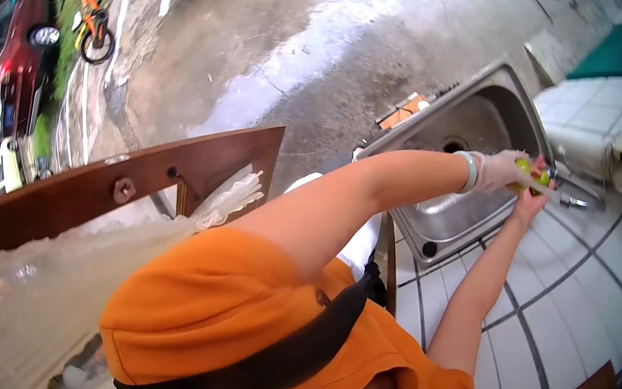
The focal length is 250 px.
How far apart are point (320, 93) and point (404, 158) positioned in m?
1.095

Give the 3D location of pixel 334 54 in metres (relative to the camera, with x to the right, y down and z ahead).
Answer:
(0.136, -0.724, 1.162)

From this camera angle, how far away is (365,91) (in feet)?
3.886

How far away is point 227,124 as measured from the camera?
4.766 feet

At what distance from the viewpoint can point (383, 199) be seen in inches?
9.86

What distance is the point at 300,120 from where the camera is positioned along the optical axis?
4.352 ft

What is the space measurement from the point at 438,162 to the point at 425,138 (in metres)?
0.451

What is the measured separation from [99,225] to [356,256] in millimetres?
544

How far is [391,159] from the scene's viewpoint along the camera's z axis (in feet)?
0.875

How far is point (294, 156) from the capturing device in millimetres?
1422

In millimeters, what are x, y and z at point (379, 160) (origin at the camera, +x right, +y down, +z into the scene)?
(74, -36, 264)

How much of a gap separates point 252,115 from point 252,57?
35.8 centimetres

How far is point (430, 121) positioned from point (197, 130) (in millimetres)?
1455

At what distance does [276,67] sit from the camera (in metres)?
1.275

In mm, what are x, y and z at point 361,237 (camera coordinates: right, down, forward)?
(126, 108, 616)

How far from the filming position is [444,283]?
0.504m

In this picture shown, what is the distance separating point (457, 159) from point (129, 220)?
588 mm

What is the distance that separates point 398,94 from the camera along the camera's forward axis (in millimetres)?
1178
